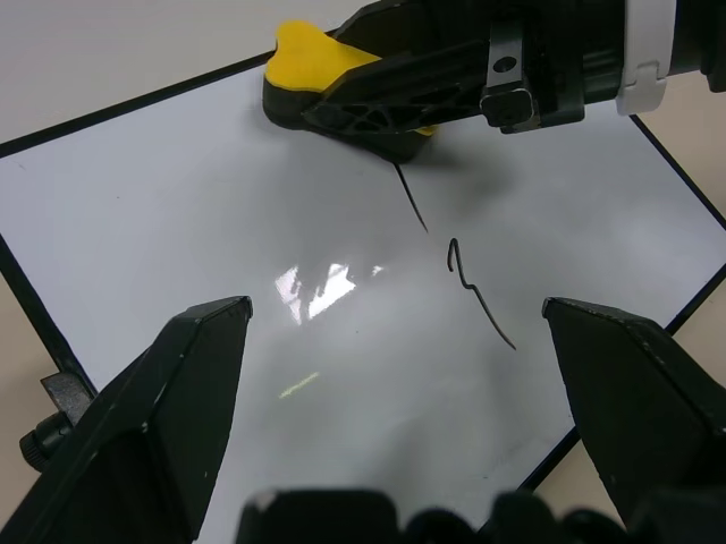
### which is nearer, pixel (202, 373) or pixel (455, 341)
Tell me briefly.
Pixel (202, 373).

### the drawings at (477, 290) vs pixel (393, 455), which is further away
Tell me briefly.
Looks like the drawings at (477, 290).

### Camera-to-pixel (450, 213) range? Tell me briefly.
Somewhere near 19.9 cm.

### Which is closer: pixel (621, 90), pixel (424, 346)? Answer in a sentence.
It looks like pixel (621, 90) is nearer.

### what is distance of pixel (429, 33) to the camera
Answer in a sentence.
I'd say 16.1 cm.

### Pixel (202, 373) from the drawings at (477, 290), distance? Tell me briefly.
About 13.6 cm, straight-line.

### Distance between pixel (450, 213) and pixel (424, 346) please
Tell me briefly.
roughly 6.2 cm

